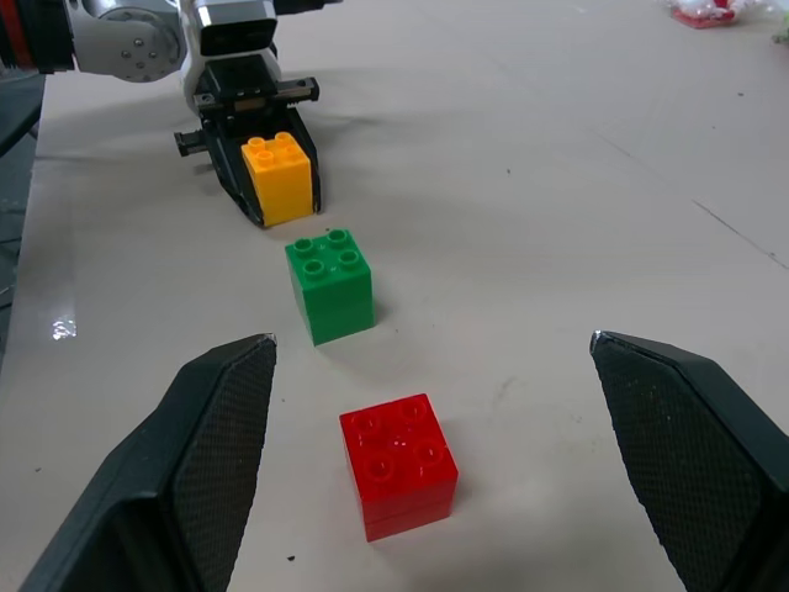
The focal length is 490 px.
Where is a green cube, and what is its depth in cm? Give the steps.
Pixel: (329, 270)
Endpoints: (319, 237), (347, 334)
Apparent size = sqrt((347 - 319)**2 + (334 - 237)**2) = 101 px
Physical size ~ 4.6 cm
Distance from the camera = focal length * physical size / apparent size = 490 * 4.6 / 101 = 22.3 cm
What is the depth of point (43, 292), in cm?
25.1
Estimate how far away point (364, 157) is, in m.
0.334
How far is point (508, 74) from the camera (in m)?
0.435
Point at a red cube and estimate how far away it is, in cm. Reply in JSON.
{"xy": [403, 469], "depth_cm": 14.5}
